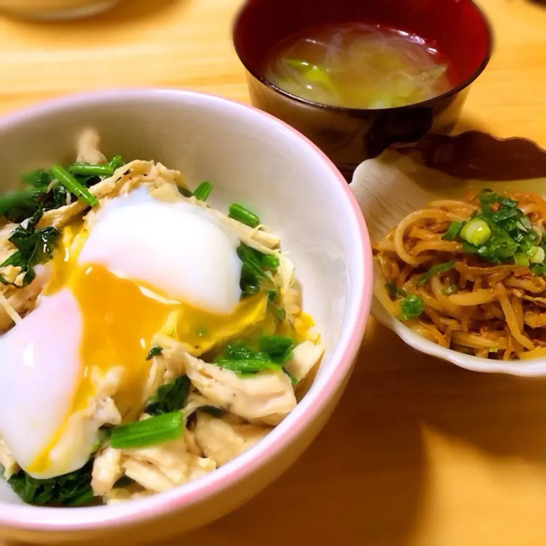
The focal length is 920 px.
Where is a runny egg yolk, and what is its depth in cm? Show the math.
Location: (132, 326)
Endpoints: (82, 331), (267, 316)
Apparent size = √((267 - 82)² + (331 - 316)²) = 186 px
Real size ≈ 6.3 cm
Distance = focal length × real size / apparent size = 920 × 6.3 / 186 = 31.2 cm
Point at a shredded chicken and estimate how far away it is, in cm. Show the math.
Location: (244, 391)
Endpoints: (186, 372), (294, 406)
Apparent size = √((294 - 186)² + (406 - 372)²) = 113 px
Real size ≈ 3.8 cm
Distance = focal length × real size / apparent size = 920 × 3.8 / 113 = 30.9 cm
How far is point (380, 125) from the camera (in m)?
0.396
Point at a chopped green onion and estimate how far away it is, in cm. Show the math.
Location: (147, 431)
Endpoints: (110, 441), (181, 423)
Apparent size = √((181 - 110)² + (441 - 423)²) = 73 px
Real size ≈ 2.4 cm
Distance = focal length × real size / apparent size = 920 × 2.4 / 73 = 30.2 cm
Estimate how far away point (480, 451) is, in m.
0.338
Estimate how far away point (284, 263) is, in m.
0.361
